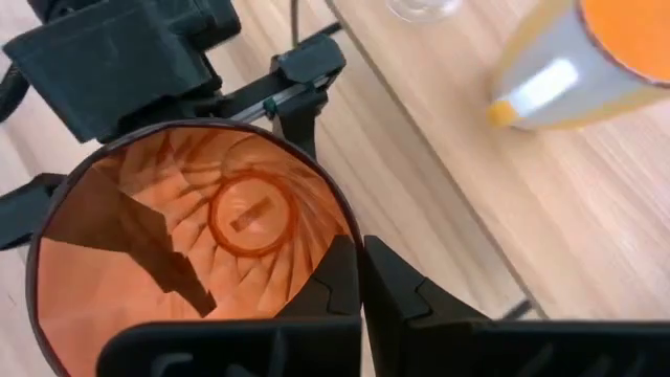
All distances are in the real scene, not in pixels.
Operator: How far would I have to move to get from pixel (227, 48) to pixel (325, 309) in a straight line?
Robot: Approximately 40.9 centimeters.
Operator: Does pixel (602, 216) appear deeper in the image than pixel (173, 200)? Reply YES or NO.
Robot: YES.
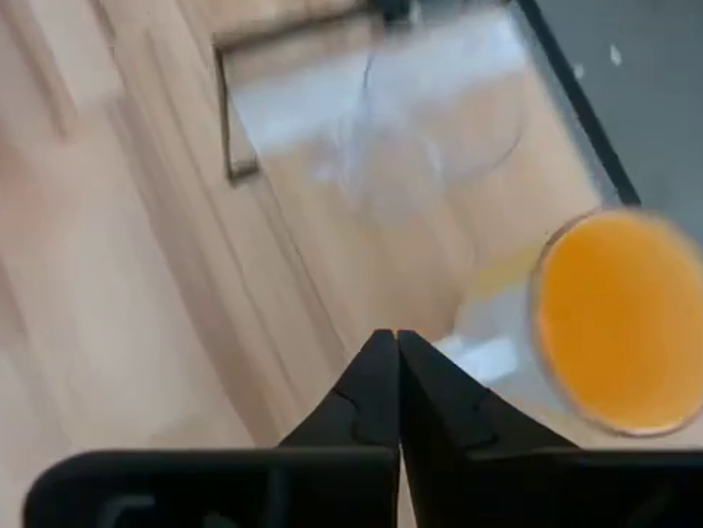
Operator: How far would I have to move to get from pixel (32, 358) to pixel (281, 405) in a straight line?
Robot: Approximately 18.8 centimeters.
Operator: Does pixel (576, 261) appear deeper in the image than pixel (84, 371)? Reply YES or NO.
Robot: NO.
